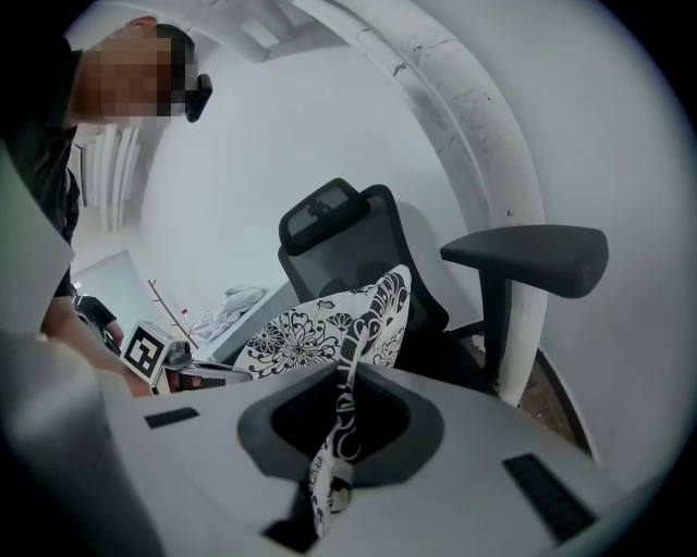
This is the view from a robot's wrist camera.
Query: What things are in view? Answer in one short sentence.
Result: There is a black mesh office chair, a black-and-white floral cloth item, a person in dark clothing, a white block with a black marker pattern, and a pile of pale fabric.
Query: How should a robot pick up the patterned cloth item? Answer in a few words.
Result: Pinch a fabric fold and lift gently.
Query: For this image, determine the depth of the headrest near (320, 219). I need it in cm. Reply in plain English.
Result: From the viewpoint of this photo, the headrest near (320, 219) is 52.2 centimeters away.
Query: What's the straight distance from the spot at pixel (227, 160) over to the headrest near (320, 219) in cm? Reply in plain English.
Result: The estimated distance from the headrest near (320, 219) to the spot at pixel (227, 160) is 76.7 centimeters.
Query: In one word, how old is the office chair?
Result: Unknown
